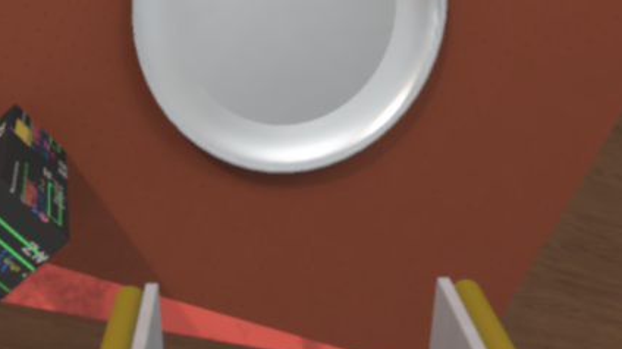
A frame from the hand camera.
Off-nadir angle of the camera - 27°
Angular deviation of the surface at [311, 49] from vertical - 90°
